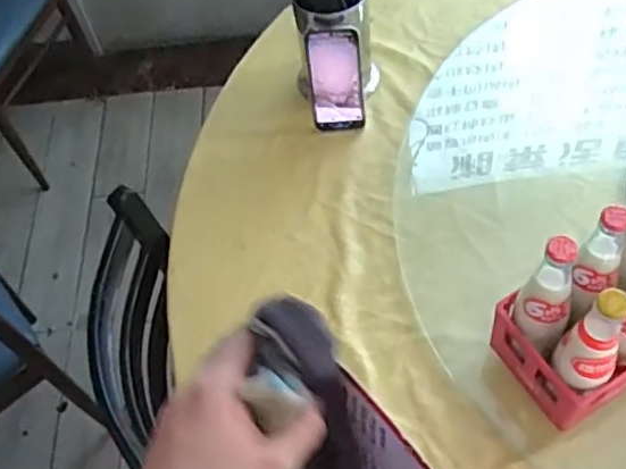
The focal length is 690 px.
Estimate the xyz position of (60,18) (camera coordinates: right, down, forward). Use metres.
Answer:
(-0.674, -0.579, 1.897)

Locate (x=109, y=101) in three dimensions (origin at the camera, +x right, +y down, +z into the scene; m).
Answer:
(-0.612, -0.402, 2.126)

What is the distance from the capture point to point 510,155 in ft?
8.994

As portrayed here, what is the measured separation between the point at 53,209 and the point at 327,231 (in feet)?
4.109

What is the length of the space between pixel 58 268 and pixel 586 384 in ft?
5.080

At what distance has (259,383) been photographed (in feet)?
1.279

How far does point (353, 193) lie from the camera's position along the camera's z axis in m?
0.956

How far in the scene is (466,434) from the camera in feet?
2.481

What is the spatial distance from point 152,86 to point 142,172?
337 mm

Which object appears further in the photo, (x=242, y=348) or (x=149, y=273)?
(x=149, y=273)

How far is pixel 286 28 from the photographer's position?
3.654ft

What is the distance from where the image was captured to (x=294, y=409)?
39.4 cm

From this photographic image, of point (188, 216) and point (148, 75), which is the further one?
point (148, 75)

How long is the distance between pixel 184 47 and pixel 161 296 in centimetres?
138.8

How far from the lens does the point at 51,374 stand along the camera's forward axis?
1.319m

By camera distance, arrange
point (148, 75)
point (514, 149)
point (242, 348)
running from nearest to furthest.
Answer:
point (242, 348) < point (148, 75) < point (514, 149)

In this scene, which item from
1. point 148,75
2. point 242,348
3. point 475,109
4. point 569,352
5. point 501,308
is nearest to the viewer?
point 242,348

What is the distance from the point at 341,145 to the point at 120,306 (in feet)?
1.242

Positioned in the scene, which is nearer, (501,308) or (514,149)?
(501,308)

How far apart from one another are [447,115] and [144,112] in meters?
1.070

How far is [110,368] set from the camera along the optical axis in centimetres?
84.9

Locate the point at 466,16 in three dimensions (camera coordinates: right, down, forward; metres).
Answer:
(0.253, -0.361, 1.119)

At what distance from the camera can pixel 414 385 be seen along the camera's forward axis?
2.590 ft
